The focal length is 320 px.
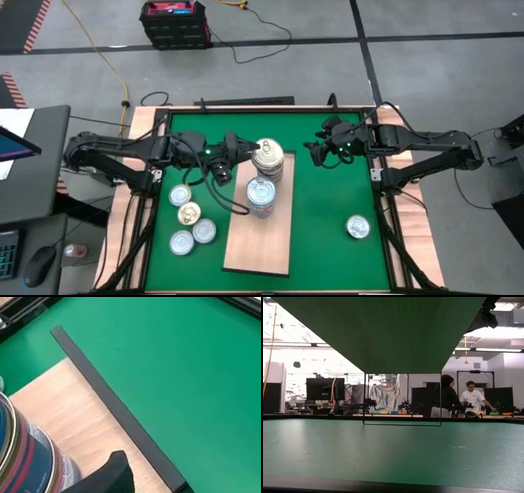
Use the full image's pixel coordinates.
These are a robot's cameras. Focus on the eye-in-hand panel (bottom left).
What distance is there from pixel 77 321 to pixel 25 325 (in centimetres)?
11.2

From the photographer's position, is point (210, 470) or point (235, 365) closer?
point (210, 470)

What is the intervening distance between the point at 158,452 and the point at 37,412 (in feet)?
0.49

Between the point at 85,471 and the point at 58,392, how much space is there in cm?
9.1

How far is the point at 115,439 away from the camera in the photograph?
10.46 inches

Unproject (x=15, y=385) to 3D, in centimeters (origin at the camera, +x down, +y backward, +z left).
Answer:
(-1.4, -59.7, 19.1)

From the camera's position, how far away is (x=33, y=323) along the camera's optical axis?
27.21 inches

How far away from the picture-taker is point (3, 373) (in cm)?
63.0

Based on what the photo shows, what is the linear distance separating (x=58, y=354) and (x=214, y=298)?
291mm

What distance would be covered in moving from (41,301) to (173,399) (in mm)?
376

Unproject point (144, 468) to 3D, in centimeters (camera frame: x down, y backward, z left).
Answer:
(5.5, -24.1, -1.1)

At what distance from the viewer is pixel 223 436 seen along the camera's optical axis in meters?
0.40

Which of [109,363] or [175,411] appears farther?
[109,363]

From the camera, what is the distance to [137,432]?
0.23 metres

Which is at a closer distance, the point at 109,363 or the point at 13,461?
the point at 13,461

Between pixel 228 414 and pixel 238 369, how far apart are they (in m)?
0.08

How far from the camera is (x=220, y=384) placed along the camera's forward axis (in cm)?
44.4

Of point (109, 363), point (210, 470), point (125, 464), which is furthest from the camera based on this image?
point (109, 363)

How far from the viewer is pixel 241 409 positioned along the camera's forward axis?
1.340 feet

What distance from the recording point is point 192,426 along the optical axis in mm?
422

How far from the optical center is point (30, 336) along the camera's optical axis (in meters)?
0.67

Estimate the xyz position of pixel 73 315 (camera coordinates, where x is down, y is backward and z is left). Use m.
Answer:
(-0.152, -0.663, 0.106)

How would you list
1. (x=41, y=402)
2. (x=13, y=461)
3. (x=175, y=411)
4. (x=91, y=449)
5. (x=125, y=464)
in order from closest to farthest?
(x=125, y=464)
(x=13, y=461)
(x=91, y=449)
(x=41, y=402)
(x=175, y=411)
